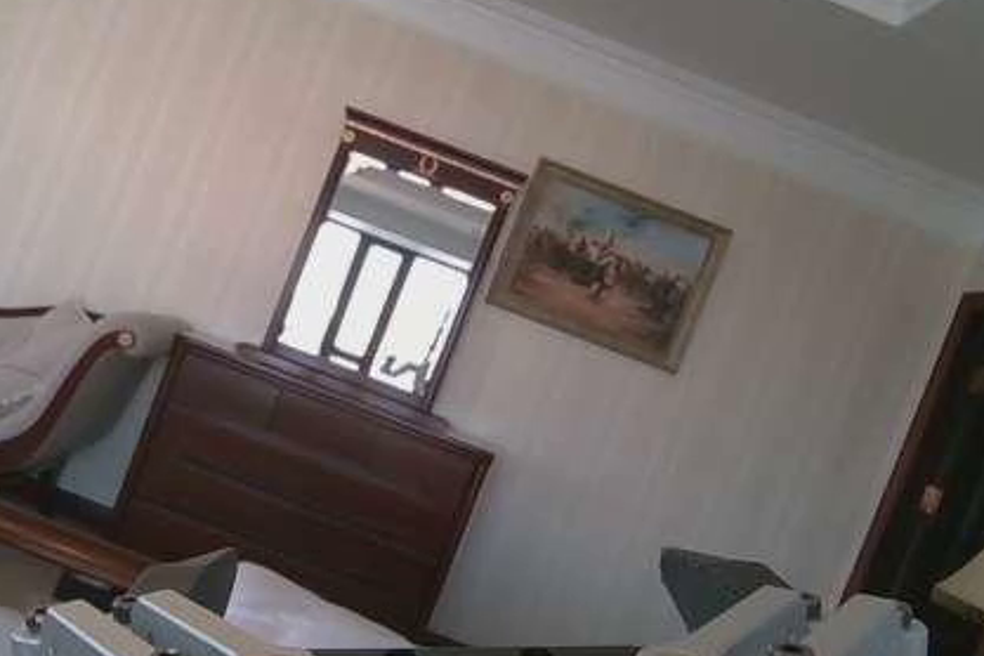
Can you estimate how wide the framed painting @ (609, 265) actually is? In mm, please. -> Looks like 801 millimetres.
